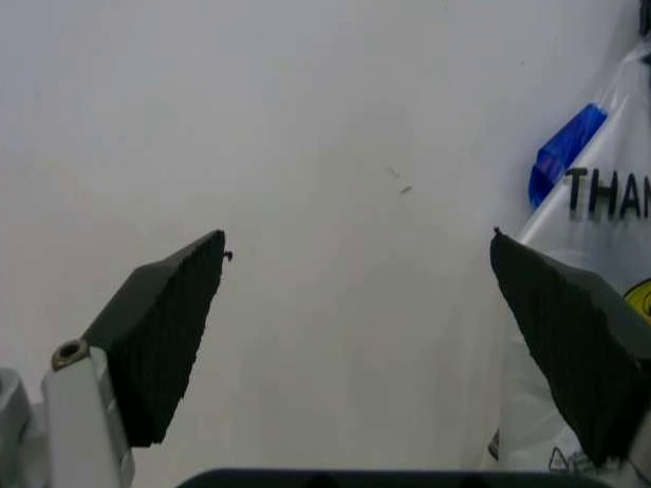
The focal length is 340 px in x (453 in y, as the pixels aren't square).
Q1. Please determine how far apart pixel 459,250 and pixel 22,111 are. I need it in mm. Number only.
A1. 441

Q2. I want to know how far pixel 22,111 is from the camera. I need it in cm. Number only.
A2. 32.2

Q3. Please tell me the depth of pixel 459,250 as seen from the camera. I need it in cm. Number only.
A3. 36.1

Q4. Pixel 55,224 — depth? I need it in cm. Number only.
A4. 33.9

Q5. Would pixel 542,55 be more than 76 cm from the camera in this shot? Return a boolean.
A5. false

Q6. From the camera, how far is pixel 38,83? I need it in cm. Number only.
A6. 31.9

